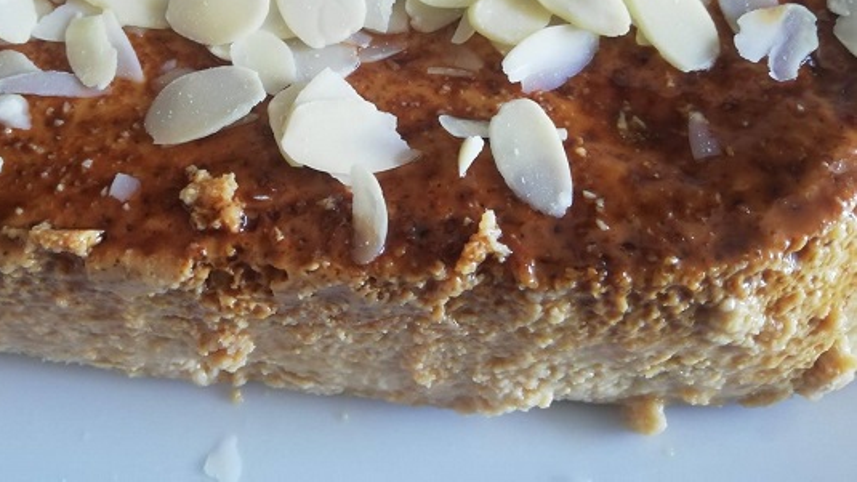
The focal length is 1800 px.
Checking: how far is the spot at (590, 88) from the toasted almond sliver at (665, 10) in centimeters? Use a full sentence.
distance from the spot at (590, 88) to the toasted almond sliver at (665, 10) is roughly 1.7 centimetres
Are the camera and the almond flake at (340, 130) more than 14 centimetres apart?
yes
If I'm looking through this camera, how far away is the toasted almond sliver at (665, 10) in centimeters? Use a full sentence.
From the viewpoint of this photo, the toasted almond sliver at (665, 10) is 26.0 centimetres away.
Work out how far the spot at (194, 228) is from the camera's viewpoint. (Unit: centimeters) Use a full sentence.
The depth of the spot at (194, 228) is 24.2 centimetres.
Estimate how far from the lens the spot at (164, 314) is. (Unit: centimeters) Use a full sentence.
The spot at (164, 314) is at a depth of 25.3 centimetres.
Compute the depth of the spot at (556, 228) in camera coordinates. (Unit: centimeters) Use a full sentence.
From the look of it, the spot at (556, 228) is 23.9 centimetres from the camera.
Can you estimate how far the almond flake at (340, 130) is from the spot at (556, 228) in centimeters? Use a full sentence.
Taking depth into account, the spot at (556, 228) and the almond flake at (340, 130) are 3.2 centimetres apart.
